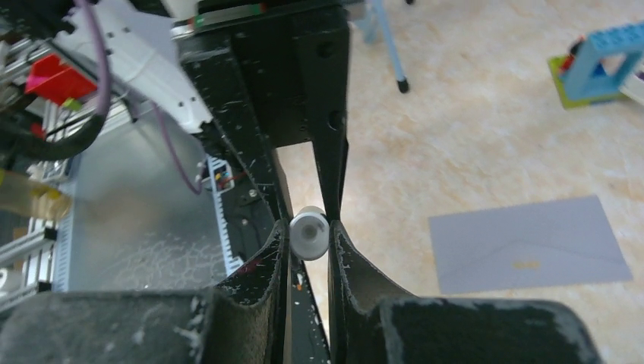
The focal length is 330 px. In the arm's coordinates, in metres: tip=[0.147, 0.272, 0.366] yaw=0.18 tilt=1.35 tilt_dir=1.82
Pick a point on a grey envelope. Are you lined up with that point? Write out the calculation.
Grey envelope: pixel (538, 244)
Spot straight below the gripper: (313, 229)
Error right in the picture ≈ 0.206 m
Error up in the picture ≈ 0.076 m, after correcting for the viewing angle (in raw pixels, the point is below the landing spot)
Picture right, in the arm's axes = (cos(yaw), sin(yaw)) = (cos(0.18), sin(0.18)) = (0.984, 0.179)
Picture up, in the arm's axes = (-sin(yaw), cos(yaw)) = (-0.179, 0.984)
Move = error right × picture right + error up × picture up = 0.206 × (0.984, 0.179) + 0.076 × (-0.179, 0.984) = (0.189, 0.112) m
New position = tip + move = (0.147, 0.272) + (0.189, 0.112) = (0.336, 0.384) m
Distance to move = √(0.189² + 0.112²) = 0.220 m
Lined up (within 0.02 m)? 0.220 ≥ 0.02, so no
